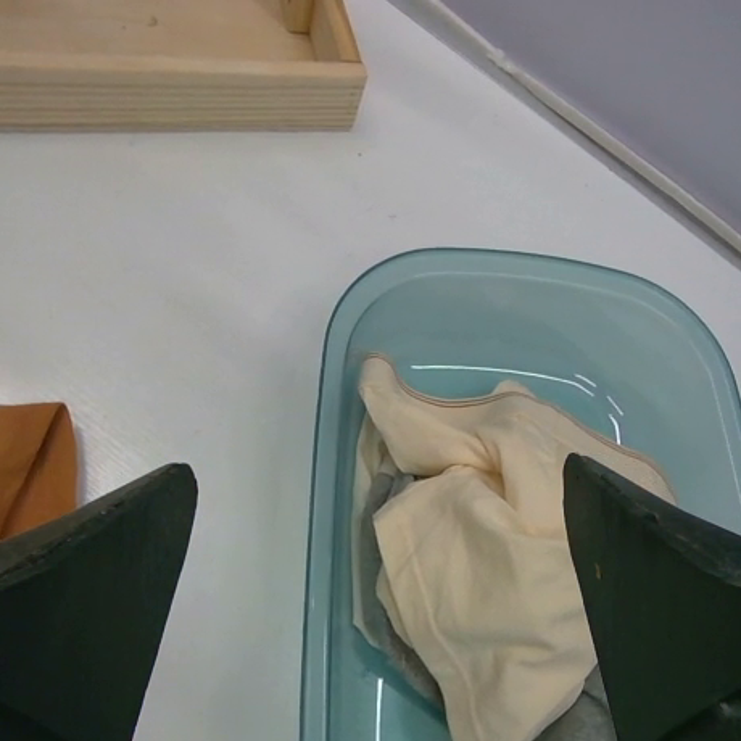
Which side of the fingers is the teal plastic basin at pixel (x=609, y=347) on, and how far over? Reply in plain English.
Taken left-right from the claw, the teal plastic basin is located 14.4 centimetres to the right.
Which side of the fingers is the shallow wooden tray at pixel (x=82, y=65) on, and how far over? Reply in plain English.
Taken left-right from the claw, the shallow wooden tray is located 18.9 centimetres to the left.
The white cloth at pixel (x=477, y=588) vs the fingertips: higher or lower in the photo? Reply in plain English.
The white cloth at pixel (x=477, y=588) is lower in the photo.
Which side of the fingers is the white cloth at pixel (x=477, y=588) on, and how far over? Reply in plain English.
Taken left-right from the claw, the white cloth at pixel (x=477, y=588) is located 4.3 centimetres to the right.
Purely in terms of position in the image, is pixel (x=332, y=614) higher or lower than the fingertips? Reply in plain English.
Pixel (x=332, y=614) is lower in the image.
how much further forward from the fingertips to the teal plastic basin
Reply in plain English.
The fingertips would draw level with the teal plastic basin after a forward move of 20.8 centimetres.
